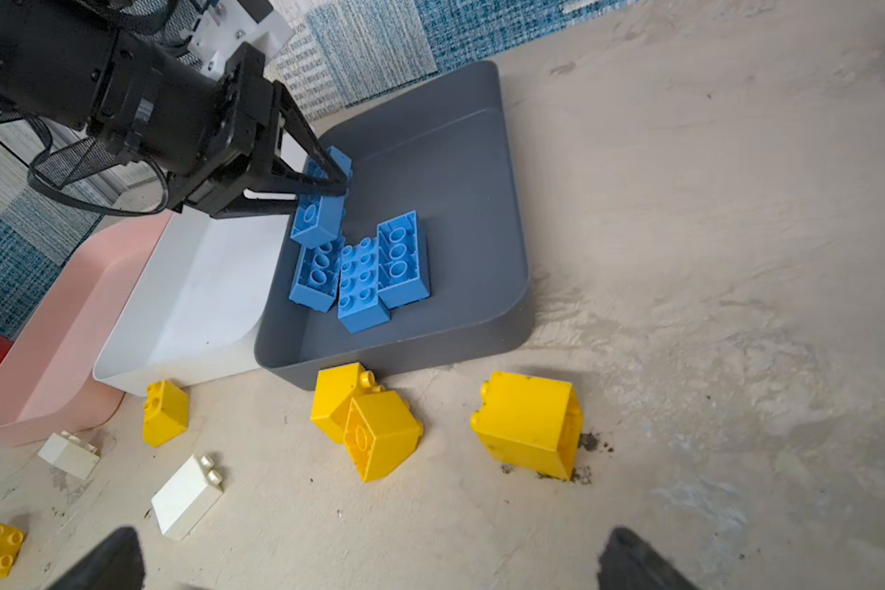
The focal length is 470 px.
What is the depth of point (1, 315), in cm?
71.3
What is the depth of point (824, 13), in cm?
31.6
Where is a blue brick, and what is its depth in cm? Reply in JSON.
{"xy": [406, 286], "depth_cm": 30.8}
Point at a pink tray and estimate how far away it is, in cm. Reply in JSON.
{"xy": [113, 254], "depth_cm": 63.5}
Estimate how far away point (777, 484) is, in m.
0.184
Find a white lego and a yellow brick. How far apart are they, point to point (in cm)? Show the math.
White lego: at (192, 489), depth ≈ 30.5 cm
Yellow brick: at (527, 423), depth ≈ 21.1 cm
Difference across the image ≈ 19.7 cm
Depth difference = 30.5 - 21.1 = 9.4 cm
Straight-line distance = √(difference across the image² + depth difference²) = √(19.7² + 9.4²) = 21.8 cm
